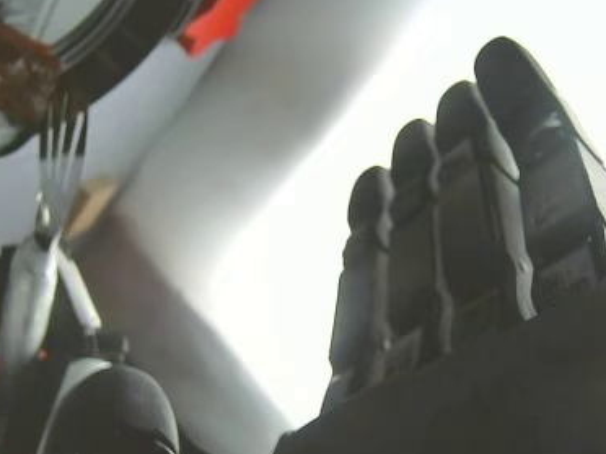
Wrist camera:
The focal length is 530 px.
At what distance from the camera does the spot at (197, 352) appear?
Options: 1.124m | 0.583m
0.583m
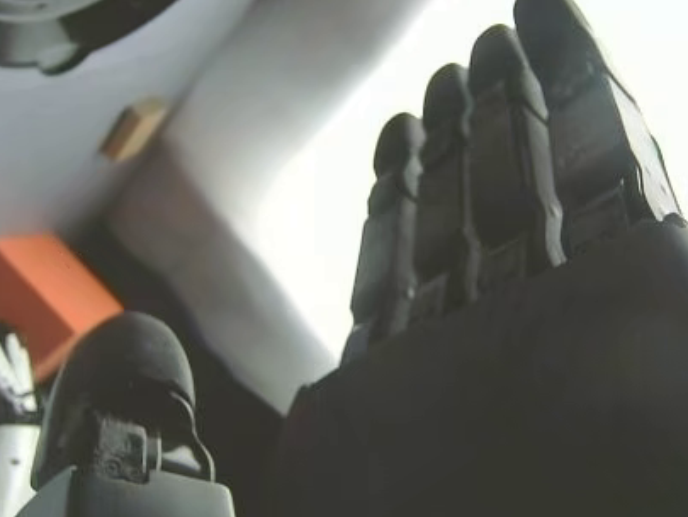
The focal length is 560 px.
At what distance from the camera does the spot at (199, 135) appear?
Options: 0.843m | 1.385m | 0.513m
0.513m
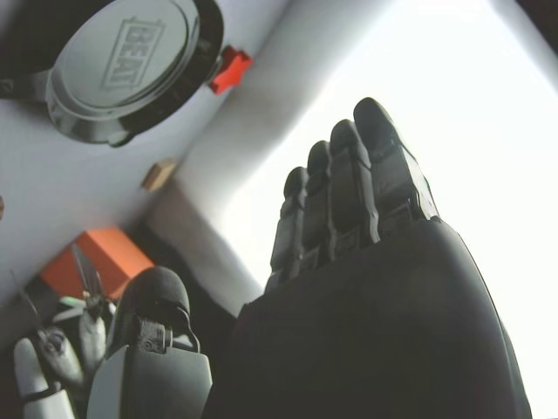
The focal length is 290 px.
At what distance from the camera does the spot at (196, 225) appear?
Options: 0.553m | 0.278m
0.553m
